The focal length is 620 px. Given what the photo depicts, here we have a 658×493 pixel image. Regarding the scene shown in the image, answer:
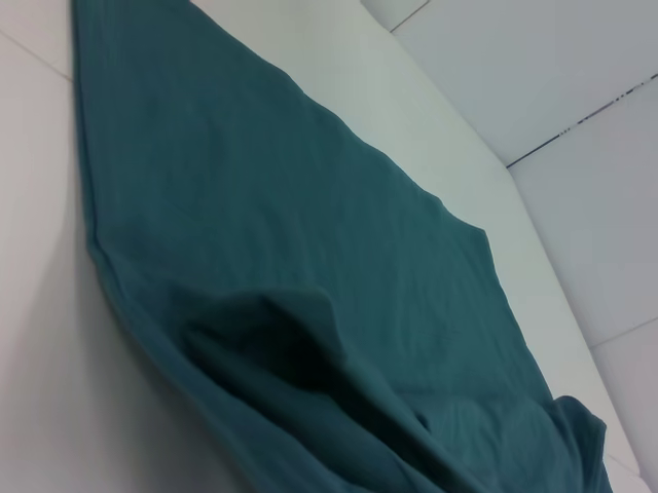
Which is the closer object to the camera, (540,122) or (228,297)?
(228,297)

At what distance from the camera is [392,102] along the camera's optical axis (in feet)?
2.38

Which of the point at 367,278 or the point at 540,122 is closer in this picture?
the point at 367,278

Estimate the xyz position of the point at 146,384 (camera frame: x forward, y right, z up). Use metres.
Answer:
(0.232, -0.065, -0.049)

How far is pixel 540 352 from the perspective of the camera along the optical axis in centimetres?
68.8

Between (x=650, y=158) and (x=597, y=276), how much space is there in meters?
0.20

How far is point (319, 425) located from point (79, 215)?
13.6cm

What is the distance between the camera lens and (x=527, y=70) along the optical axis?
981 millimetres

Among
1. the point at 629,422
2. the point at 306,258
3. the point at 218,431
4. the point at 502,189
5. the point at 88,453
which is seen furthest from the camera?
the point at 502,189

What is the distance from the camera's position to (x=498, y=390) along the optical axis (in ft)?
1.70

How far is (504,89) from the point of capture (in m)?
1.00

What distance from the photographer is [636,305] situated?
0.89 meters

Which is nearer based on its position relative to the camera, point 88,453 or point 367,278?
point 88,453

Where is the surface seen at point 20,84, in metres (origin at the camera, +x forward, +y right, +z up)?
(0.259, -0.124, 0.068)

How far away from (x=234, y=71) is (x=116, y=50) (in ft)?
0.37

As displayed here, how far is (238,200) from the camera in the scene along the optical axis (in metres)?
0.34

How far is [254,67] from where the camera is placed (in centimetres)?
45.4

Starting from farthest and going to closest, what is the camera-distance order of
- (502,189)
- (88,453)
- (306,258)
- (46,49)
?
1. (502,189)
2. (306,258)
3. (46,49)
4. (88,453)

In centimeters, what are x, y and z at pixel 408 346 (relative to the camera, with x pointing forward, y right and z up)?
(42.5, 5.8, -6.5)

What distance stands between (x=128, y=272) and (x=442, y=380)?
26.2cm

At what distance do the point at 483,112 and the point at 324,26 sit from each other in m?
0.46

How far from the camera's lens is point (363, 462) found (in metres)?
0.29

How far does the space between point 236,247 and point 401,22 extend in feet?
2.24
